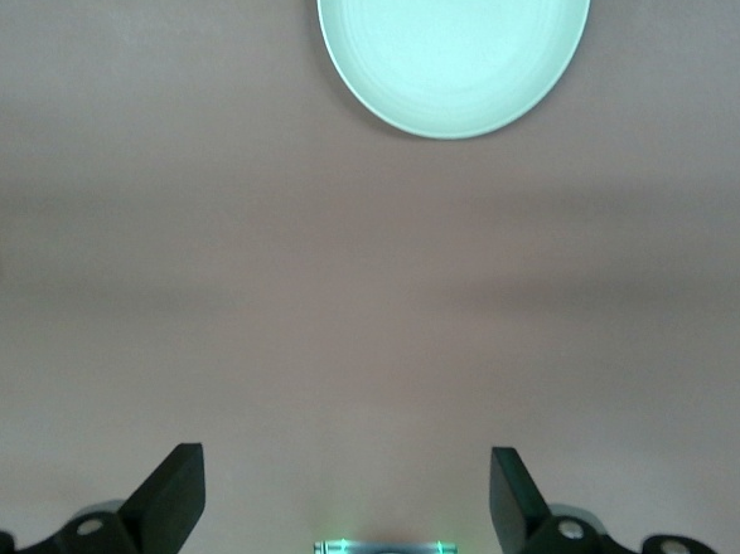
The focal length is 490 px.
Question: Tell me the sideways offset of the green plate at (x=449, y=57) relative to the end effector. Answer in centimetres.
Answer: right by 7cm

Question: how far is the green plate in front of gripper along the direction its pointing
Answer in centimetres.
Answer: around 29cm

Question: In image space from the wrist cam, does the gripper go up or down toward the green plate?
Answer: up

